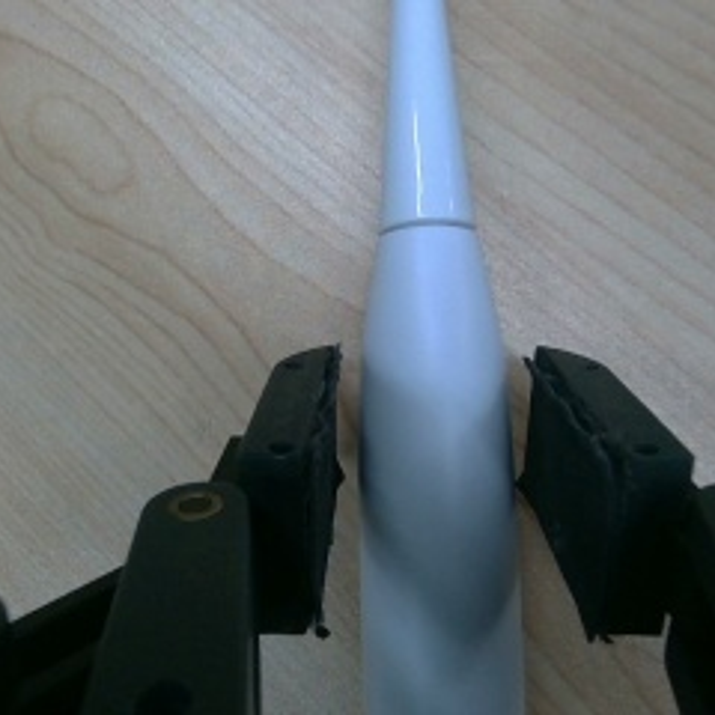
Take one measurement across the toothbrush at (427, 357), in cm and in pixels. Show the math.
True size ≈ 1.9 cm
Edge pixels: (366, 358), (503, 356)
Apparent size = √((503 - 366)² + (358 - 356)²) = 137 px
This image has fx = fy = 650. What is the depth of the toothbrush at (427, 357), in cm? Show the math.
Distance from the camera = focal length · true size / apparent size = 650 · 1.9 / 137 = 9.0 cm
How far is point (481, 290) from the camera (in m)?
0.09
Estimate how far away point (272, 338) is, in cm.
11.9
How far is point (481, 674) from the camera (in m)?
0.08
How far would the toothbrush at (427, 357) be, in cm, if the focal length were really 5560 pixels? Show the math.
Distance from the camera = focal length · true size / apparent size = 5560 · 1.9 / 137 = 77.1 cm
